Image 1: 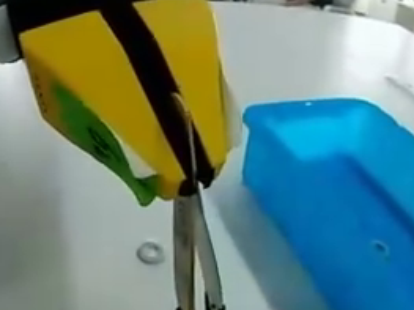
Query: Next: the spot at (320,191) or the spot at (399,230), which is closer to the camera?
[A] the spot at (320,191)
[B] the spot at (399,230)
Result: A
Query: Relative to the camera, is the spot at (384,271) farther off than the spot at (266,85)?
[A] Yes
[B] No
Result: B
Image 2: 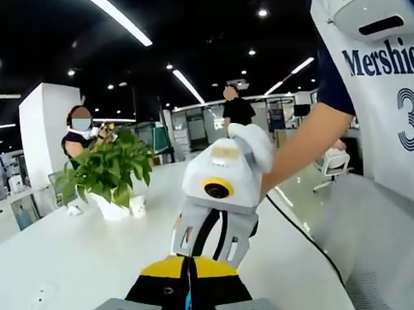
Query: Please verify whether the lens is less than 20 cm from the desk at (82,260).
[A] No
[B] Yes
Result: A
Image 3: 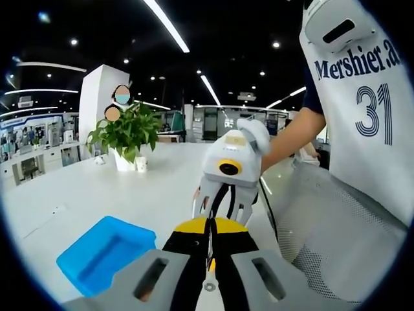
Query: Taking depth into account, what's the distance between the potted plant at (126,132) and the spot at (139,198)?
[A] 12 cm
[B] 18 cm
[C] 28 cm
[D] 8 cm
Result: C
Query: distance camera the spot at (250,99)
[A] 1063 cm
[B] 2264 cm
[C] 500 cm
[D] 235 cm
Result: C
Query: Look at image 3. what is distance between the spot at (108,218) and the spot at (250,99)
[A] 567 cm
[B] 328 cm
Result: A
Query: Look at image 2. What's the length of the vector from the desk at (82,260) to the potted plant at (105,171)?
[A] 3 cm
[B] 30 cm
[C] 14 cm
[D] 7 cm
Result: B
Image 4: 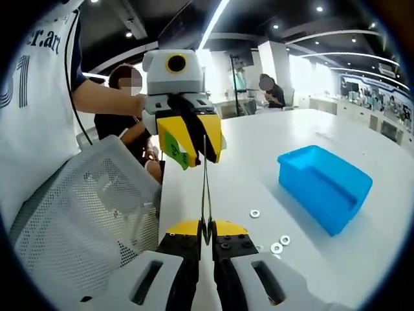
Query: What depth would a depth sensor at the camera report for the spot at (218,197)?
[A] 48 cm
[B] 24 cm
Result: B
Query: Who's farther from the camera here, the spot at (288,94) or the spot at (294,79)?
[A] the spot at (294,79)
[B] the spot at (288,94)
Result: A
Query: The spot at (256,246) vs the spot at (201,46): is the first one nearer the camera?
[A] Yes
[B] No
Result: A
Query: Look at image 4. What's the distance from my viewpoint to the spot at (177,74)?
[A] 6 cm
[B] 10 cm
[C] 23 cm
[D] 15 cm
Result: D
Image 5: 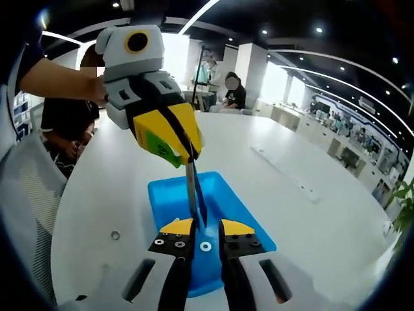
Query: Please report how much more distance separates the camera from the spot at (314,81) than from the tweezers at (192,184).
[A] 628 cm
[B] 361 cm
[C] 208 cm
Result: B
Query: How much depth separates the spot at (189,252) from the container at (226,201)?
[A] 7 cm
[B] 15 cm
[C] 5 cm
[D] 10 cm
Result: B
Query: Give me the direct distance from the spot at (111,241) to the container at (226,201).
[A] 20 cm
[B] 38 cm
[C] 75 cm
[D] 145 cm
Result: A
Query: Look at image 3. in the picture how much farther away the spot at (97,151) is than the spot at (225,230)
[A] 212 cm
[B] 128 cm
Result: A
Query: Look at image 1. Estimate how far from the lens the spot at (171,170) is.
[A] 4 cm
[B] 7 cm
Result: B
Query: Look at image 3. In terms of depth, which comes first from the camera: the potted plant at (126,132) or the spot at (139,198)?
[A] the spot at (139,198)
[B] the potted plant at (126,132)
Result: A
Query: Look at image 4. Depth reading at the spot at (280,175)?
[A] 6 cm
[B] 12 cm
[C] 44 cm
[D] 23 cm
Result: D
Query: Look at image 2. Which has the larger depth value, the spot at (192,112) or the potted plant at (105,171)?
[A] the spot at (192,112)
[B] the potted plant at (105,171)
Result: A
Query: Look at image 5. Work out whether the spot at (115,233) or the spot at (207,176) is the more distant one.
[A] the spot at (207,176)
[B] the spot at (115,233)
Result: A
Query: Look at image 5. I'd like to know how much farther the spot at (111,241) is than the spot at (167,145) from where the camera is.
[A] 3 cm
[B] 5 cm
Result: B
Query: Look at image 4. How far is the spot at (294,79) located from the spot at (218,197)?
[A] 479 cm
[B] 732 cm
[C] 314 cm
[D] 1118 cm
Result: A
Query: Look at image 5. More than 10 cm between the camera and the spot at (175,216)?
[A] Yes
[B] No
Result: A
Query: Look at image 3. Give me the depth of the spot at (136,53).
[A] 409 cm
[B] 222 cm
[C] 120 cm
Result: B
